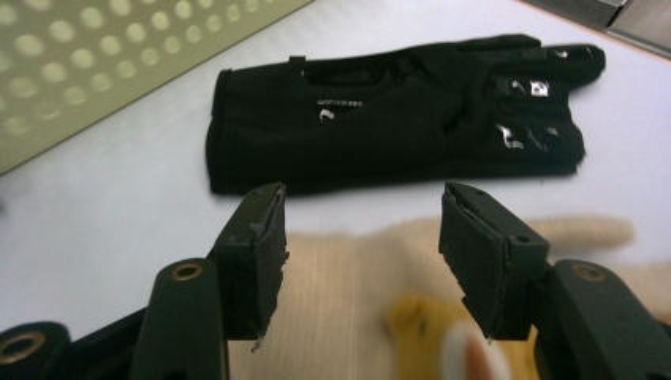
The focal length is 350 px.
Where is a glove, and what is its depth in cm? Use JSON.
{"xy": [440, 111], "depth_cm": 17.1}
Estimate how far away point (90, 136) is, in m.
0.198
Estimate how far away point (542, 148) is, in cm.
16.7
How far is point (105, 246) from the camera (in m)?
0.160
